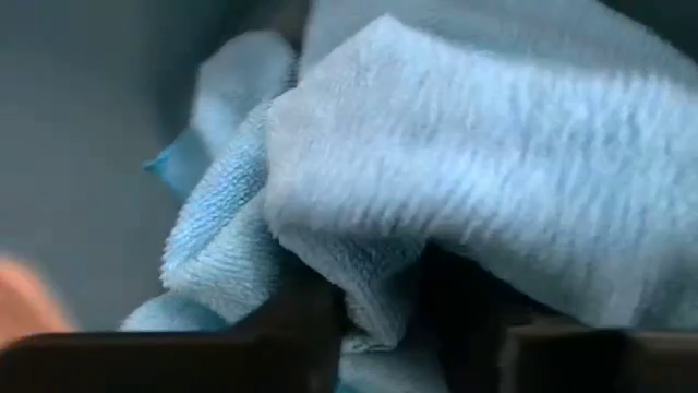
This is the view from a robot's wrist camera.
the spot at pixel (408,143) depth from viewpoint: 8.0 cm
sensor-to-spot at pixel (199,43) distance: 14.9 cm
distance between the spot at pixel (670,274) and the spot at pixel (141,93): 18.2 cm
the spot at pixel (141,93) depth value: 14.6 cm
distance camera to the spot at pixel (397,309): 8.6 cm
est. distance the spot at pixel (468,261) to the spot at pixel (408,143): 3.2 cm
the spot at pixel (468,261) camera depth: 8.5 cm
